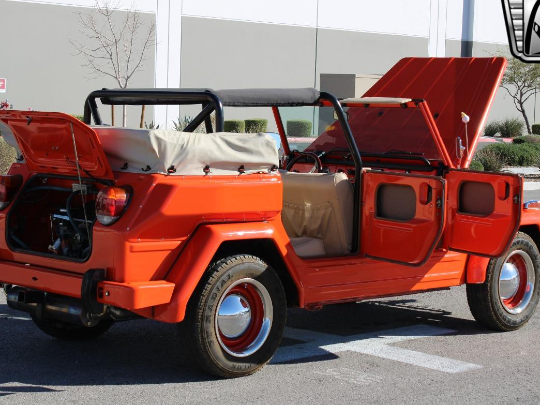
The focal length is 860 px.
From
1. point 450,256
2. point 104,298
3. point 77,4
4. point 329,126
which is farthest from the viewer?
point 77,4

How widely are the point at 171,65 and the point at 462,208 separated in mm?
32106

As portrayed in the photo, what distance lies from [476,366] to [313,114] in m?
35.5

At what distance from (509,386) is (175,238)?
7.40 feet

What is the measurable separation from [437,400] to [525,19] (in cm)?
3808

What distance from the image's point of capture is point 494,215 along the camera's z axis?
5.77m

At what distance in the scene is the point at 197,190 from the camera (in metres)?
4.97

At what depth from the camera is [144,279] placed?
4858 millimetres

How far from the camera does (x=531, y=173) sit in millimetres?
24803

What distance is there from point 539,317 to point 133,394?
3.83 metres

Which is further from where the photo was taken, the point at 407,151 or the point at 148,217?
the point at 407,151

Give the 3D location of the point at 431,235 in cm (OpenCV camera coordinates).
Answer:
(108, 22, 574)

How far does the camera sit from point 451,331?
6.69 metres

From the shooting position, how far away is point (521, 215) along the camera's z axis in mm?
5744

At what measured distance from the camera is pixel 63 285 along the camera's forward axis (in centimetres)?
500

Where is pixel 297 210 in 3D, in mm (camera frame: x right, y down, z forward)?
(199, 57, 6279)

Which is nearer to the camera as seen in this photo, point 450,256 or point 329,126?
point 450,256

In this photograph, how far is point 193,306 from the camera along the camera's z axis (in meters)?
5.00

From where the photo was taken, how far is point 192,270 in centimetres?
491

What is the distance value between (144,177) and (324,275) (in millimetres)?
1487

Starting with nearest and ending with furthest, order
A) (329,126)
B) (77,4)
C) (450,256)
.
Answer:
(450,256), (329,126), (77,4)

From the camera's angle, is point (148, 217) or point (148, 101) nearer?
point (148, 217)

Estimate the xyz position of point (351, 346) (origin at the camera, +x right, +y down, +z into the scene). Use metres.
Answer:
(0.58, 1.03, 6.14)
